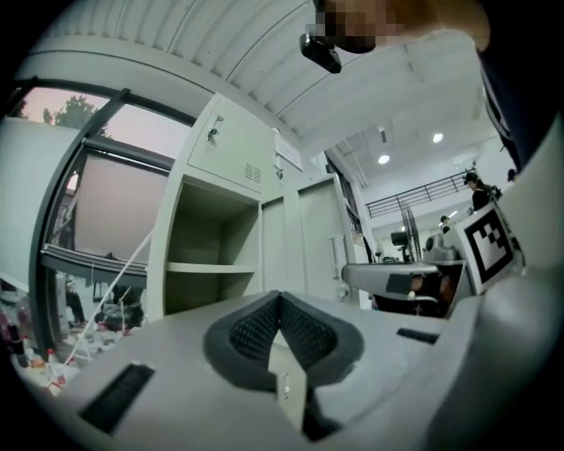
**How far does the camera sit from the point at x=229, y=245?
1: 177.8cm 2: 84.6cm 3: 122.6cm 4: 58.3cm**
4

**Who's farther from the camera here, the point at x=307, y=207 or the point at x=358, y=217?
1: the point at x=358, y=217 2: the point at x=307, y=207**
1

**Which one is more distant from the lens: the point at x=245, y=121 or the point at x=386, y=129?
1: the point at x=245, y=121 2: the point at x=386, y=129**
2

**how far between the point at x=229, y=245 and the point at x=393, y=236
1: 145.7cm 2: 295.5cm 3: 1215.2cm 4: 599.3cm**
1

